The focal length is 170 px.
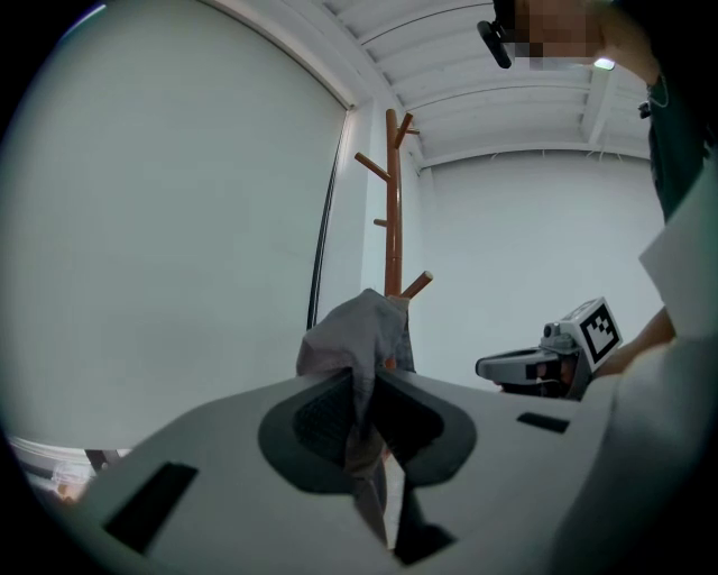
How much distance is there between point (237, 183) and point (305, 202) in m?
0.303

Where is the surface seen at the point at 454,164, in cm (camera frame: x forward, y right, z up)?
(139.3, 97.9, 128.5)

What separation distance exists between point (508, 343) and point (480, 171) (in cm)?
159.6

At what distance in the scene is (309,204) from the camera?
71.4 centimetres

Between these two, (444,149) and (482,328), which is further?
(444,149)

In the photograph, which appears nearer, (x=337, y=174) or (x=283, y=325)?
(x=283, y=325)

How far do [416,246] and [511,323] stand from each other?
3.251 ft

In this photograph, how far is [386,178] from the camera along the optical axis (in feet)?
1.066

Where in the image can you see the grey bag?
(357, 336)

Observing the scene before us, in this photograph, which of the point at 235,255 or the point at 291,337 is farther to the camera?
the point at 291,337

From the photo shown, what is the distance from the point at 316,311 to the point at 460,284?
3.857 feet

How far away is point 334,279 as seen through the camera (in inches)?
28.86

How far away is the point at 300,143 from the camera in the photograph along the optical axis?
63.2 centimetres

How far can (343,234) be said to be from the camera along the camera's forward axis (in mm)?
721

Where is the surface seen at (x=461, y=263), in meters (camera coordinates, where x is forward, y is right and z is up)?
(1.310, 0.861, 0.210)

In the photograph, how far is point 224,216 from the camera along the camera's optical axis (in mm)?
441

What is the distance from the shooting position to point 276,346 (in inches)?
24.12

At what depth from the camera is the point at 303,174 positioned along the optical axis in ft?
2.206
